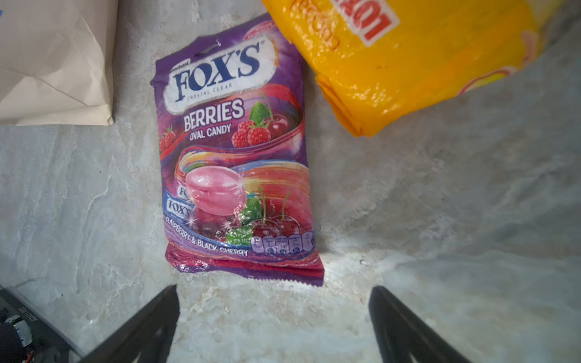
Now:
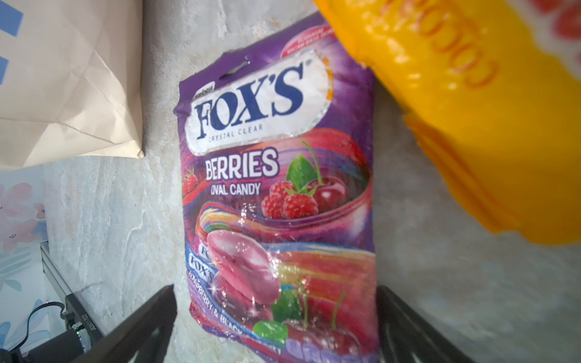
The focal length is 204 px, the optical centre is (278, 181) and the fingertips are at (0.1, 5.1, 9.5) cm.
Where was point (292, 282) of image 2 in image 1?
[254, 191]
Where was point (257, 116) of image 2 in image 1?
[227, 78]
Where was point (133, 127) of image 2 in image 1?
[107, 92]
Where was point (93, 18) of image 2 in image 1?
out of view
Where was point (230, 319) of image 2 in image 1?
[206, 239]
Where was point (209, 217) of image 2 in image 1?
[188, 160]
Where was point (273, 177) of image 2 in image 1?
[240, 118]
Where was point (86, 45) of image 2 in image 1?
[75, 10]
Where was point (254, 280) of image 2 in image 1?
[226, 199]
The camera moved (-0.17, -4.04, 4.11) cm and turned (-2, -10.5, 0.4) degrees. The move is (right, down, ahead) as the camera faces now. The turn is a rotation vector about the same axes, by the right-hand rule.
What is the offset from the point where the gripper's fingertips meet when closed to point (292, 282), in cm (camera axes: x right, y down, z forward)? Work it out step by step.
In image 1: (254, 191)
Lens distortion: small
Corrected for the turn = (254, 191) rotated by (2, 10.5, -0.4) degrees = (292, 184)
Shift in y = 184 - 282 = -98 px
Pixels from centre = 184 - 181 = 3 px
Depth = (focal length × move down - pixels from centre × move ahead) / shift = (204 × (-4.04) - 3 × 4.11) / (-98) = (-824.16 - 12.33) / (-98) = -836.49 / (-98) = 8.5 cm
Right of the camera ≈ 0.6 cm
Down from the camera ≈ 3.9 cm
Offset = (right, down, depth) - fingertips = (0.6, 3.9, 8.5) - (0.1, 5.1, 9.5) = (0.5, -1.2, -1.0) cm
Between the fingers? maybe
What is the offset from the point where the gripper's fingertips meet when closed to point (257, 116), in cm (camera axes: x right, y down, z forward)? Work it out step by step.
In image 1: (227, 78)
Lens distortion: small, but non-square pixels can throw off triangulation
Estimated depth ≈ 9.2 cm
Right of the camera = (x - centre x) × depth / focal length = (257 - 278) × 9.2 / 204 = -0.9 cm
Down from the camera = (y - centre y) × depth / focal length = (116 - 181) × 9.2 / 204 = -2.9 cm
Offset = (right, down, depth) - fingertips = (-0.9, -2.9, 9.2) - (0.1, 5.1, 9.5) = (-1.0, -8.0, -0.3) cm
Between the fingers? no
